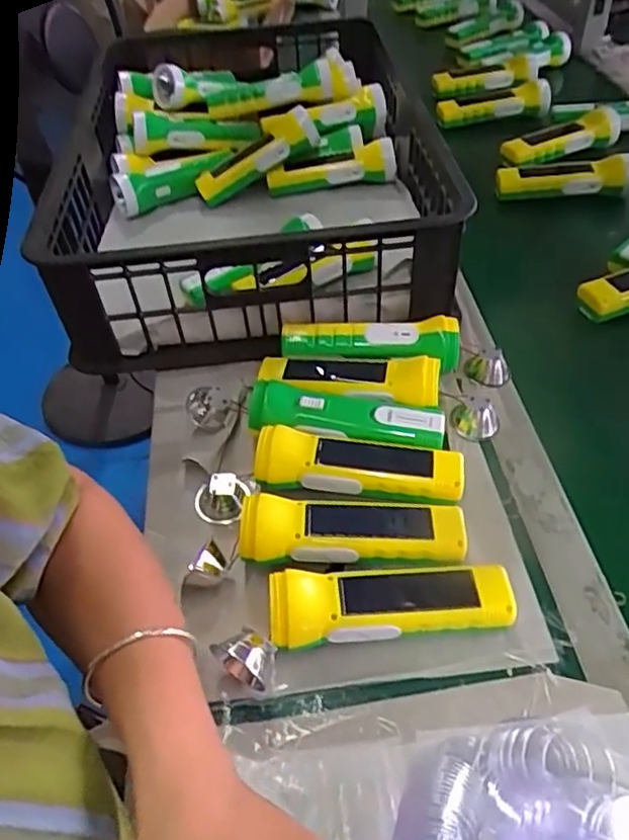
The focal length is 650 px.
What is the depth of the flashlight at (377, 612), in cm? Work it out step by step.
Edges: (269, 609), (516, 606)
Actual size ≈ 16.8 cm
Apparent size = √((516 - 269)² + (609 - 606)²) = 247 px
Depth = focal length · actual size / apparent size = 650 · 16.8 / 247 = 44.2 cm
